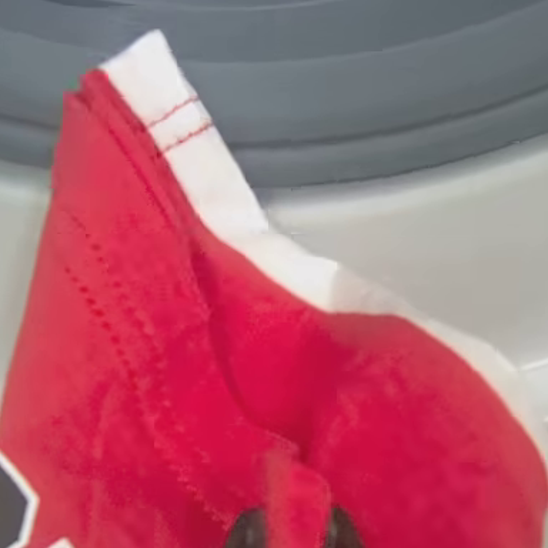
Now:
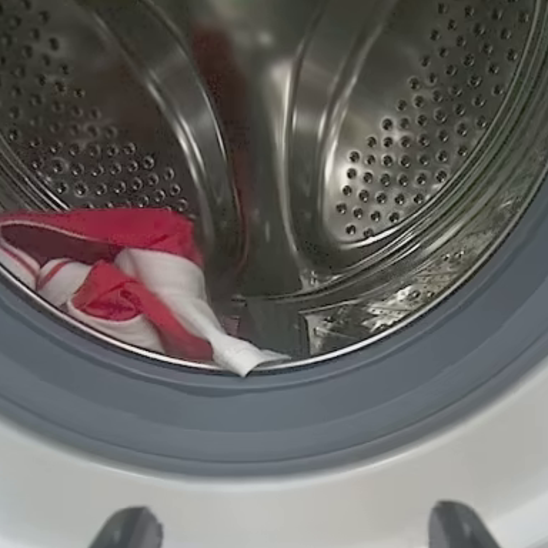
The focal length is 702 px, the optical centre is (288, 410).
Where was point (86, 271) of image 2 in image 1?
out of view
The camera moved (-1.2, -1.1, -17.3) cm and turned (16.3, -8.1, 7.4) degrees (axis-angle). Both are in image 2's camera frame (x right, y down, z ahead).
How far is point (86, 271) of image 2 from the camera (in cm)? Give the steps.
Same point in image 1: out of view, so can't triangulate
Depth by eye ≈ 39.7 cm
